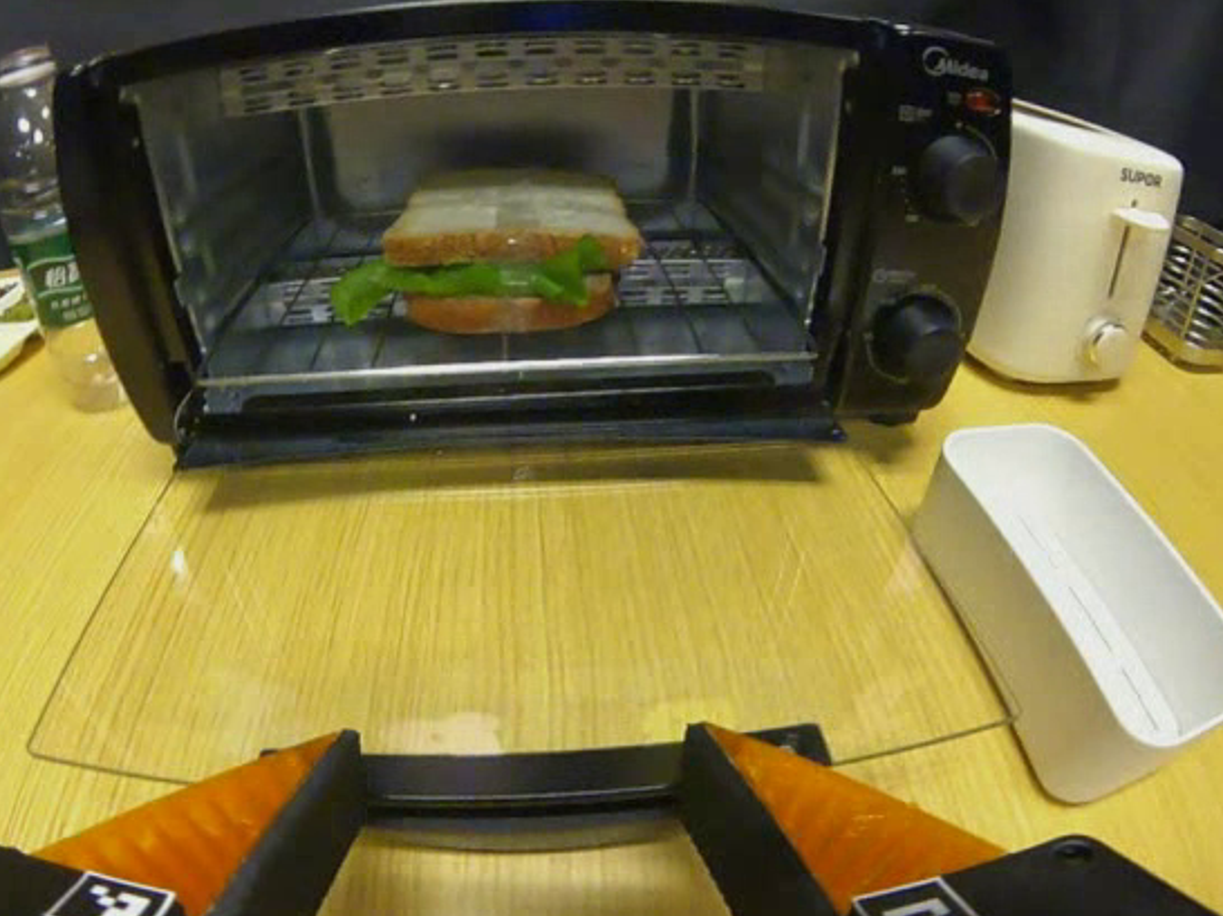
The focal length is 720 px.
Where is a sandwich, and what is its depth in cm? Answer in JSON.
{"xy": [511, 242], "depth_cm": 25.9}
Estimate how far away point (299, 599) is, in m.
0.222
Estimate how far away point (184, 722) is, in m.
0.180
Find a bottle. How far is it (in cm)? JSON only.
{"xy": [23, 148], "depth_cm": 23.8}
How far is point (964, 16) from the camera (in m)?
0.476
